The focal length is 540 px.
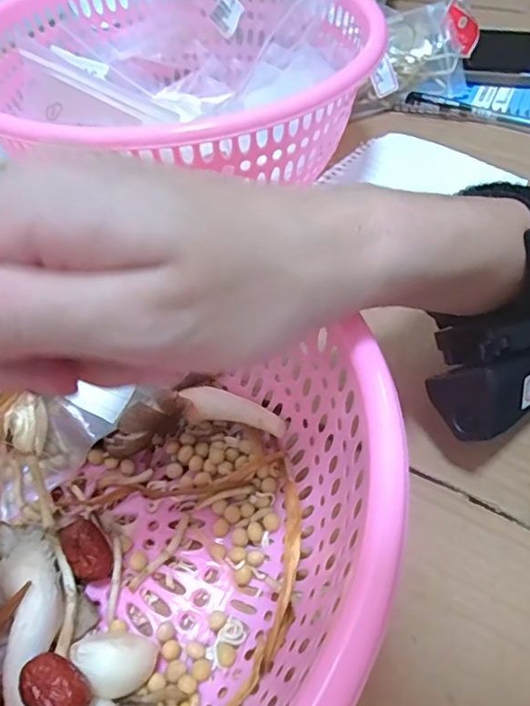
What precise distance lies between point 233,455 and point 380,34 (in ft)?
0.82

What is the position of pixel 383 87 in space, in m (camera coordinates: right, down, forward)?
(0.093, -0.206, 0.426)

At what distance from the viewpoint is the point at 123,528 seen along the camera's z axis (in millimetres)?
235

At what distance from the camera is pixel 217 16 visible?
38.7 centimetres

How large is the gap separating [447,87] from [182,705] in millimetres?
448

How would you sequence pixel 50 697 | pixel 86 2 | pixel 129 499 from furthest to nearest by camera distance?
pixel 86 2
pixel 129 499
pixel 50 697

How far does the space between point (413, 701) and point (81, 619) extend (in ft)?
0.42

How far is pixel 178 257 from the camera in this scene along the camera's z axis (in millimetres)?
130

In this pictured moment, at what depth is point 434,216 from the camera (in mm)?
174

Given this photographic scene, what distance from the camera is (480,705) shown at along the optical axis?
0.609ft

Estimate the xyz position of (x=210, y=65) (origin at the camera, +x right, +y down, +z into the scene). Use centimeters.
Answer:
(-4.3, -22.9, 44.5)

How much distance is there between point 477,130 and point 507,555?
31.1 cm

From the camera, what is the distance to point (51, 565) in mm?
214

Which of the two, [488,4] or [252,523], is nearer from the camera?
[252,523]

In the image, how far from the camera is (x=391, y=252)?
163mm

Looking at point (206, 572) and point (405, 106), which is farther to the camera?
point (405, 106)

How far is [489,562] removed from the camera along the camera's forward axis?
21.5 cm

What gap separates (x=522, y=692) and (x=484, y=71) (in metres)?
0.43

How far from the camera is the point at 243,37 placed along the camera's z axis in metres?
0.43

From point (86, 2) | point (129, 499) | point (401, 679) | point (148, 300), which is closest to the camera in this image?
point (148, 300)

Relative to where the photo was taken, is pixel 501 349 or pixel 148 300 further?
pixel 501 349

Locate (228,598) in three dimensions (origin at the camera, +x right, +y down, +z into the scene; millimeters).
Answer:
(-15, 100, 218)

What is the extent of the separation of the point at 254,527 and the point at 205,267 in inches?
5.35
